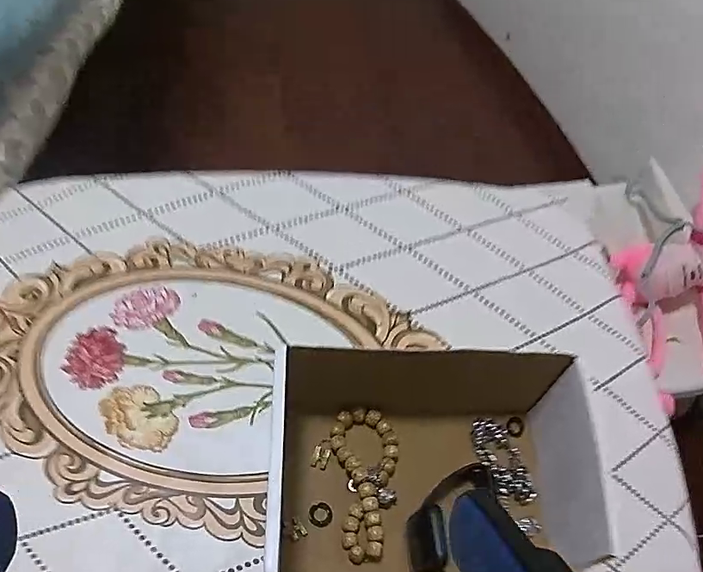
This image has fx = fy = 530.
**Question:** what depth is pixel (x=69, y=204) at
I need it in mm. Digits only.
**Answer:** 407

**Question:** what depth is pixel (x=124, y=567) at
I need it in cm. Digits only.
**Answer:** 24.1

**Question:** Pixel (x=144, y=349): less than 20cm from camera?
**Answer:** no

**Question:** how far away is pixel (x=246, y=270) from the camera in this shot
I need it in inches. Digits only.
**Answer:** 15.2

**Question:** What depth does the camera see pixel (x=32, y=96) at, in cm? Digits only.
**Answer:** 53.4

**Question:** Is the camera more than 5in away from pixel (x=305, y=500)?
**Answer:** yes

